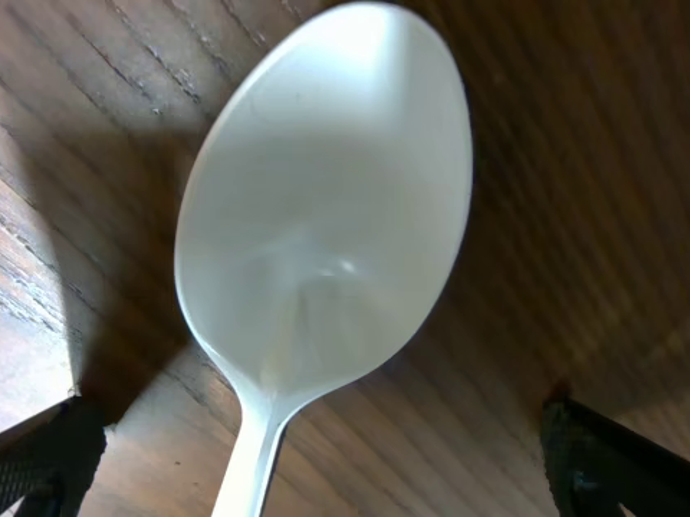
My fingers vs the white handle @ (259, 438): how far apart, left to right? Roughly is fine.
Maybe 1 centimetre to the left.

